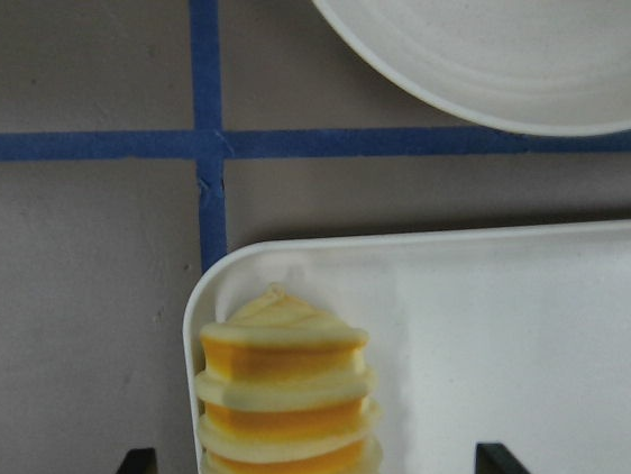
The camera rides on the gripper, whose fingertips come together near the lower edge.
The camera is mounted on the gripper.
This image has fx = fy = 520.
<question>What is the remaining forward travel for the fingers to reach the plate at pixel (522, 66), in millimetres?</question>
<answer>About 32 millimetres.</answer>
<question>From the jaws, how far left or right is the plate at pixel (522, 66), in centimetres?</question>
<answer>7.3 centimetres to the right.</answer>
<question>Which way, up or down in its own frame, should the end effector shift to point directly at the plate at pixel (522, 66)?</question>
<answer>Up.</answer>
